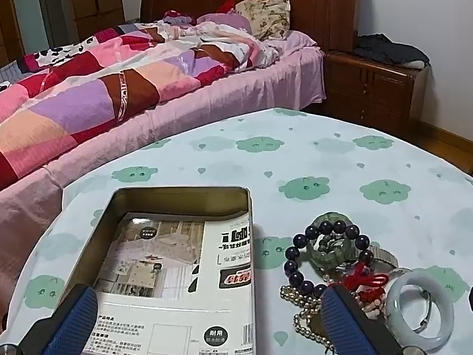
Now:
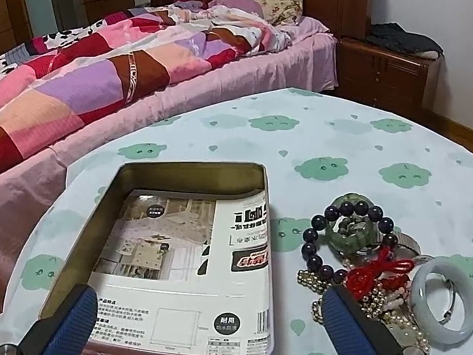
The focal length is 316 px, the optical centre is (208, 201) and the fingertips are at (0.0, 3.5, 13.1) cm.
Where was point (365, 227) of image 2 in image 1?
[343, 244]
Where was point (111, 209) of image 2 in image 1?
[106, 231]
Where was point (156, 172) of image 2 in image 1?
[149, 197]
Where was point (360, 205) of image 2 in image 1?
[338, 224]
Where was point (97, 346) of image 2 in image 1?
out of view
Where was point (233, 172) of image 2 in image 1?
[220, 196]
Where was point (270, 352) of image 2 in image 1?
out of view
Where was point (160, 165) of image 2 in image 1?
[152, 190]
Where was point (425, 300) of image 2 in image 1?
[400, 311]
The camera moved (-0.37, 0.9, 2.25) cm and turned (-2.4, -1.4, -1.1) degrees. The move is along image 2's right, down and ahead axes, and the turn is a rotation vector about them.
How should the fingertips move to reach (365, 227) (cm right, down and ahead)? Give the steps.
In image 1: (343, 244)
Lens distortion: too large to triangulate
Depth ≈ 23.9 cm
Right of the camera ≈ 13.0 cm
Down from the camera ≈ 2.2 cm
Offset = (right, down, depth) - fingertips = (13.0, 2.2, 23.9) - (0.0, 3.5, 13.1) = (13.0, -1.3, 10.8) cm
Is that point where the fingertips would close? no
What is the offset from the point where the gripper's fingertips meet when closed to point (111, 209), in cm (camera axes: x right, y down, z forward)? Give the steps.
In image 1: (106, 231)
Lens distortion: small
Without the rotation = (106, 231) rotated by (2.4, 1.4, 1.1) degrees = (114, 216)
Disparity in y = 216 - 209 = 7 px, too small to triangulate
Depth ≈ 29.7 cm
Right of the camera ≈ -9.4 cm
Down from the camera ≈ 0.7 cm
Offset = (right, down, depth) - fingertips = (-9.4, 0.7, 29.7) - (0.0, 3.5, 13.1) = (-9.4, -2.8, 16.6) cm
Is that point where the fingertips would close? no
